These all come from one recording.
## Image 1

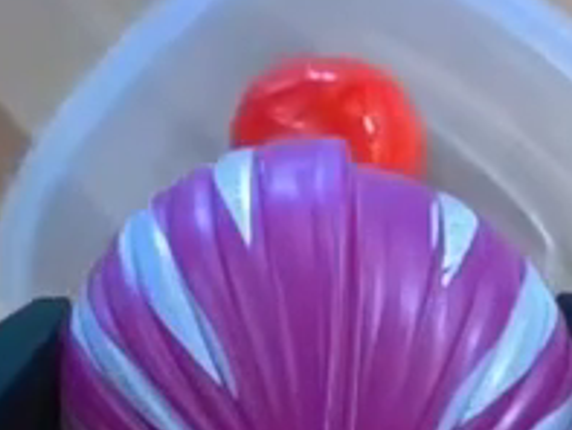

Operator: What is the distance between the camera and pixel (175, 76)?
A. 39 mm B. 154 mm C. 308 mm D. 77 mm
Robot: C
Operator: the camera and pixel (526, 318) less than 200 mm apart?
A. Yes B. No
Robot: A
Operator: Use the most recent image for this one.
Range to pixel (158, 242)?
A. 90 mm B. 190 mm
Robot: A
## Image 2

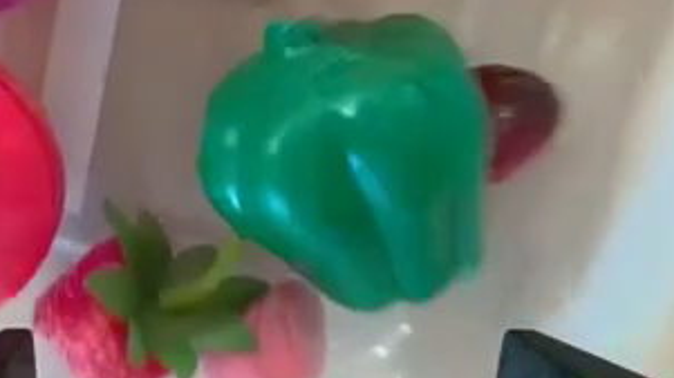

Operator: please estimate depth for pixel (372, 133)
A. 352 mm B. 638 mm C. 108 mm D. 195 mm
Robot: C
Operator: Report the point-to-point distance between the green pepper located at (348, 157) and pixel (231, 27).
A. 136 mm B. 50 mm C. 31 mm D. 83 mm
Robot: B
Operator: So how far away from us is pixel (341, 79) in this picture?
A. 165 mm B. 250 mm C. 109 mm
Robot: C
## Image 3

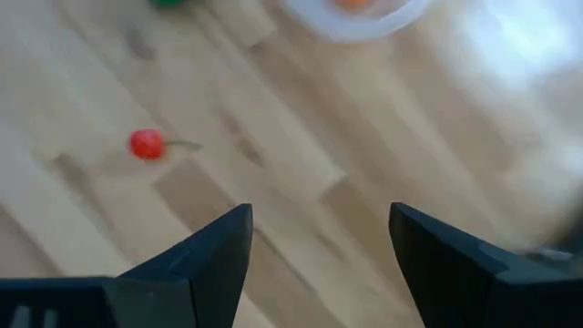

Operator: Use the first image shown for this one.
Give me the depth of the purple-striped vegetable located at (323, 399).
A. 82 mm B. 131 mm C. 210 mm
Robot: A
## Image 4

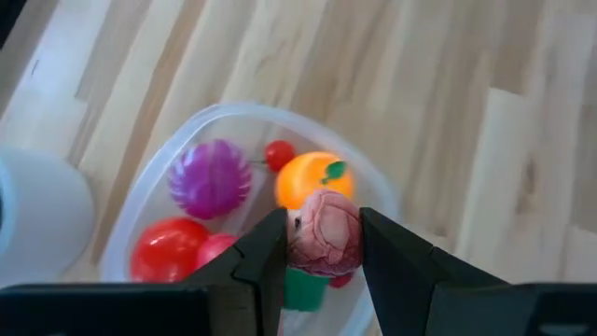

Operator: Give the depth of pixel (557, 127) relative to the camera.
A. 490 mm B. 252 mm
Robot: B
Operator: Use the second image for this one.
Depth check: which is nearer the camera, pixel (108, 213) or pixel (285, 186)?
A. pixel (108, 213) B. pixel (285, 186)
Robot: B
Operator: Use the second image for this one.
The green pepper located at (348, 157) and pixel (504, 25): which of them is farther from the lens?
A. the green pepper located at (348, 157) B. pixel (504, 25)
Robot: B
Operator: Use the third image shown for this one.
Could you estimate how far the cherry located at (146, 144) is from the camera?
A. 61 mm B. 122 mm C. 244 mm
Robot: C
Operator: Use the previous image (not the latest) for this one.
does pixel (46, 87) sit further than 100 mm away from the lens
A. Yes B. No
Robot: A
